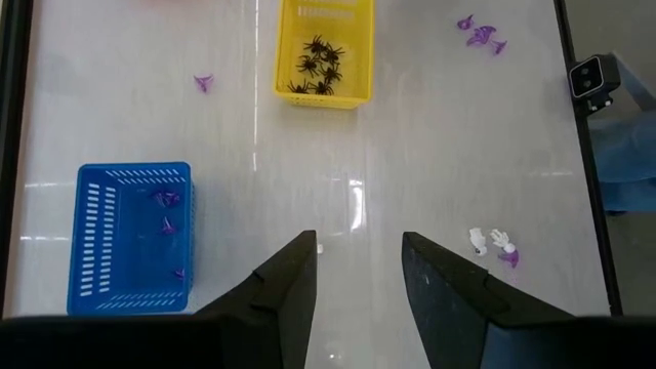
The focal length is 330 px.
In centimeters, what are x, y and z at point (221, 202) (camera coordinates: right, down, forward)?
(-13.3, 1.8, 40.3)

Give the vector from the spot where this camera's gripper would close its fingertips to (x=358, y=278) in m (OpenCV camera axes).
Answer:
(0.023, 0.091, 0.292)

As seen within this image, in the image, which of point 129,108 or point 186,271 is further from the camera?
point 129,108

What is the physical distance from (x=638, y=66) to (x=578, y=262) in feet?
4.396

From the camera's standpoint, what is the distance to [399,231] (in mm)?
415

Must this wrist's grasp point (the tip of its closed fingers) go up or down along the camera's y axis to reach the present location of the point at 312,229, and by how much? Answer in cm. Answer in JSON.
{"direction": "down", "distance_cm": 3.2}

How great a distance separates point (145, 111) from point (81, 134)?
8.0cm

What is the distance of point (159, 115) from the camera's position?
41.3 centimetres

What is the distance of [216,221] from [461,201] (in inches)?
12.14

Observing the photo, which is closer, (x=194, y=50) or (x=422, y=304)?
(x=422, y=304)

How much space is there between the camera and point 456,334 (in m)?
0.070

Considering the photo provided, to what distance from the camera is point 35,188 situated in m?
0.388

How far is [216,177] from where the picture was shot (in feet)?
1.335

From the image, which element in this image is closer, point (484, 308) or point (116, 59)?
point (484, 308)

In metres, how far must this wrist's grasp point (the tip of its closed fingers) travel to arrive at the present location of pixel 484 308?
0.052

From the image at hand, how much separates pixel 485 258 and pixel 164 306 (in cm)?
37.3

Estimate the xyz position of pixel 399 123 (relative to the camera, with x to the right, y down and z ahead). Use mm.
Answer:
(90, -85, 437)

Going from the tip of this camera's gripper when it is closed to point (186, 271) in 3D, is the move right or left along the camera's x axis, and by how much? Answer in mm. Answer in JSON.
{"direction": "left", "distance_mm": 158}

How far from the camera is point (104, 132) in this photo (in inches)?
15.91

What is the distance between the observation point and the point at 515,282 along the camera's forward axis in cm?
41.6

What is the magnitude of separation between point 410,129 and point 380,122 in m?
0.041

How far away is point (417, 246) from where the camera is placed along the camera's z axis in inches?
3.64

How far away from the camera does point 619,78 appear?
1.374 ft

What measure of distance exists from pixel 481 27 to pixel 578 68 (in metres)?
0.142

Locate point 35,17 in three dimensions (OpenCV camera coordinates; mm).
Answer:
(-377, -216, 419)

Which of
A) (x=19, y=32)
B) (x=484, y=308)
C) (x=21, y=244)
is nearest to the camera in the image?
(x=484, y=308)

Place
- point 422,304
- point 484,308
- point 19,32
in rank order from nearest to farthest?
point 484,308, point 422,304, point 19,32
